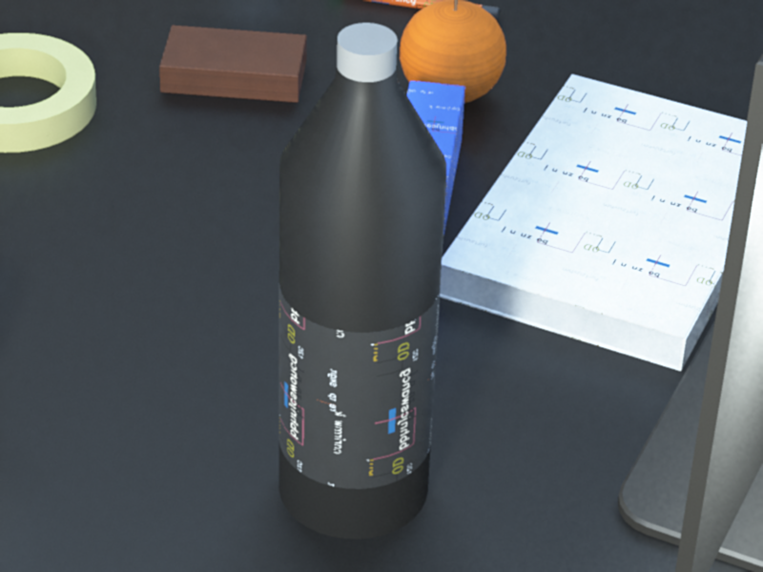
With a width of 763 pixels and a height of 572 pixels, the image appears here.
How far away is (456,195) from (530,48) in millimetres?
198

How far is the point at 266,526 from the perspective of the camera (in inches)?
51.52

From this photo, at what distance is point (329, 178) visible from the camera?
1.16 metres

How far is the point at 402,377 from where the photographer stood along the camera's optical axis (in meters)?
1.24

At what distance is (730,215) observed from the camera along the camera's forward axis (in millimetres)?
1508

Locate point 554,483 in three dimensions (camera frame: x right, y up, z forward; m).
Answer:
(0.102, -0.117, 1.343)

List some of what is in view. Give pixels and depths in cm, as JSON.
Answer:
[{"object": "bottle", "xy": [359, 298], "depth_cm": 119.1}]

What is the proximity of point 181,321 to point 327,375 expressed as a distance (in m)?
0.24

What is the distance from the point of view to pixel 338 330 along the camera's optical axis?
3.957ft

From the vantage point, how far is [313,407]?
124.8cm

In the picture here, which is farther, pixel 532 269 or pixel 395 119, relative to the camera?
pixel 532 269

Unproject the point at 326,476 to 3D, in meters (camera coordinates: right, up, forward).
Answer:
(-0.031, -0.107, 1.276)

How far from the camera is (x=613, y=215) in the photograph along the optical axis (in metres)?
1.50

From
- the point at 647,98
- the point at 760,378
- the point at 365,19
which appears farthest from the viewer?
the point at 365,19

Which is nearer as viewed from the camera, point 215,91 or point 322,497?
point 322,497

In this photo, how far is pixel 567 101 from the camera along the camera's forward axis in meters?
1.61

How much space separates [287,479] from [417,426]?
87mm

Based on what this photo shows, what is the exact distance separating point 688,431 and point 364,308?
270mm
